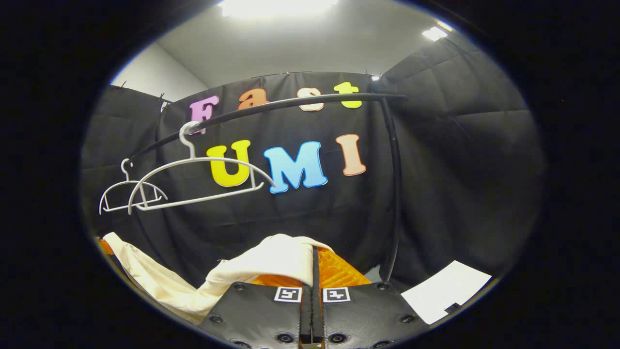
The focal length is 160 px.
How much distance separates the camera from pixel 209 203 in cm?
85.3

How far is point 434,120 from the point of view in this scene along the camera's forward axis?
1.885ft

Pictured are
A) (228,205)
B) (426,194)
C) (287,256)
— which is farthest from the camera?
(228,205)

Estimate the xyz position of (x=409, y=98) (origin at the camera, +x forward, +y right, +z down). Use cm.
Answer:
(69.1, 60.2, -55.6)

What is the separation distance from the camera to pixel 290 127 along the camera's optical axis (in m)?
0.93

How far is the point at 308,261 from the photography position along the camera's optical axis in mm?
99

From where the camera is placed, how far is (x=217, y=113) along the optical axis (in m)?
0.86

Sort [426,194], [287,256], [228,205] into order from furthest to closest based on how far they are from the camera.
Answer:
[228,205]
[426,194]
[287,256]

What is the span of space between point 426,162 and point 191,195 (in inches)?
59.97

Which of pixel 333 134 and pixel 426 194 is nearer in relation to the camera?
pixel 426 194

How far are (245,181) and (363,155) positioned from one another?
0.80 metres

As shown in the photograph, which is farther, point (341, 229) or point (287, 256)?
point (341, 229)

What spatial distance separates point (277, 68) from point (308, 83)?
52.52 inches

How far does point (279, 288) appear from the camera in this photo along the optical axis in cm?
6.4

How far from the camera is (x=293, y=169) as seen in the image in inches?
36.47

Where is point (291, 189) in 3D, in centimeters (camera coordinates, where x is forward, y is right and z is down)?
(94.3, -12.2, 8.0)

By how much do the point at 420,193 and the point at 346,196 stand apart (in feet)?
1.62

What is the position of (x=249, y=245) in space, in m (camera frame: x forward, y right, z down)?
(0.901, -0.417, 0.516)

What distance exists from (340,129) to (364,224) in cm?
79.3

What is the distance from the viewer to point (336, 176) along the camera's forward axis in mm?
992

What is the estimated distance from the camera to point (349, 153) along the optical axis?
0.98 metres

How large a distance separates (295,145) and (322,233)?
687 mm
